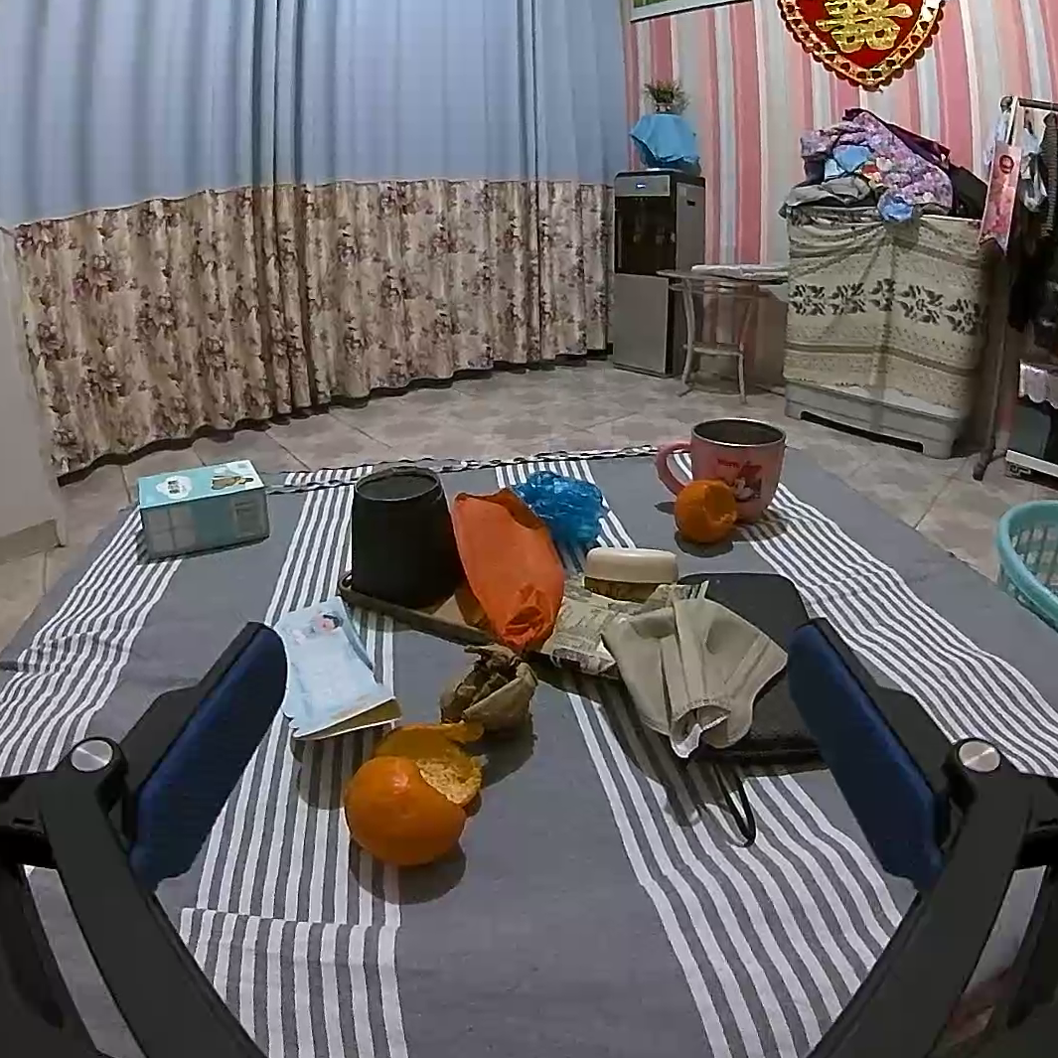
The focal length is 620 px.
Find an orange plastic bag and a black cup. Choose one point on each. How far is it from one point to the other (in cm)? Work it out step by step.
Orange plastic bag: pixel (510, 570), depth ≈ 36.9 cm
Black cup: pixel (402, 535), depth ≈ 36.5 cm
Difference in the image plane ≈ 6.8 cm
Depth difference = 36.9 − 36.5 = 0.4 cm
Distance = √(difference in the image plane² + depth difference²) = √(6.8² + 0.4²) = 6.8 cm
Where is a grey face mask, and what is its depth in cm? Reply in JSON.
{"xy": [690, 662], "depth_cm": 26.0}
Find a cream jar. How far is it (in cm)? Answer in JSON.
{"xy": [631, 570], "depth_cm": 36.7}
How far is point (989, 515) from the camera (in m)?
1.467
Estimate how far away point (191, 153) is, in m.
1.818
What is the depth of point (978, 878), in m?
0.041
